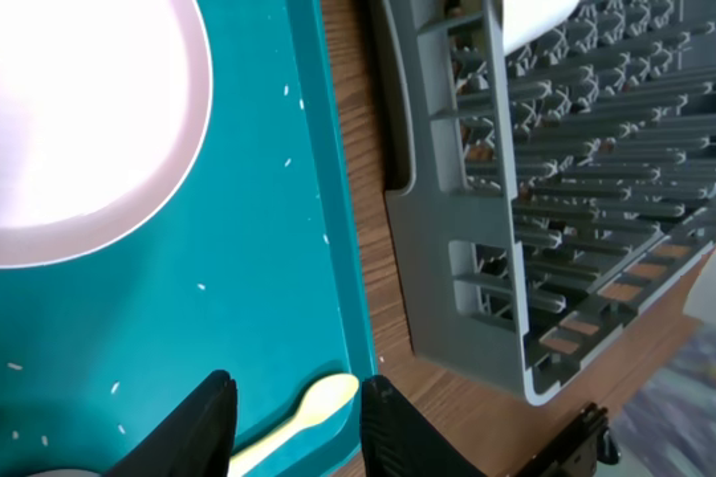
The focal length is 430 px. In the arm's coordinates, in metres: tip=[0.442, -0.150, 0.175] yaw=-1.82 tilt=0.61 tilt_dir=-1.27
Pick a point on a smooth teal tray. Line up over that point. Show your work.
Smooth teal tray: pixel (105, 318)
Going straight down, the gripper lands at: (138, 257)
Error right in the image: about -0.019 m
Error up in the image: about -0.034 m
Image right, in the arm's axes = (cos(yaw), sin(yaw)) = (cos(-1.82), sin(-1.82)) = (-0.247, -0.969)
Image up, in the arm's axes = (-sin(yaw), cos(yaw)) = (0.969, -0.247)
Move = error right * image right + error up * image up = -0.019 * (-0.247, -0.969) + (-0.034) * (0.969, -0.247) = (-0.028, 0.027) m
Goal = tip + move = (0.442, -0.150) + (-0.028, 0.027) = (0.414, -0.123) m
Length of the move = sqrt((-0.028)^2 + 0.027^2) = 0.039 m
Lined up to begin with (within 0.02 m)? 0.039 >= 0.02, so no
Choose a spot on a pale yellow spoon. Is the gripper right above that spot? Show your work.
Pale yellow spoon: pixel (332, 391)
Going straight down, the gripper lands at: (138, 257)
Error right in the image: about 0.132 m
Error up in the image: about -0.114 m
Image right, in the arm's axes = (cos(yaw), sin(yaw)) = (cos(-1.82), sin(-1.82)) = (-0.247, -0.969)
Image up, in the arm's axes = (-sin(yaw), cos(yaw)) = (0.969, -0.247)
Move = error right * image right + error up * image up = 0.132 * (-0.247, -0.969) + (-0.114) * (0.969, -0.247) = (-0.143, -0.100) m
Goal = tip + move = (0.442, -0.150) + (-0.143, -0.100) = (0.299, -0.250) m
Length of the move = sqrt((-0.143)^2 + (-0.100)^2) = 0.174 m
Lined up (within 0.02 m)? 0.174 >= 0.02, so no
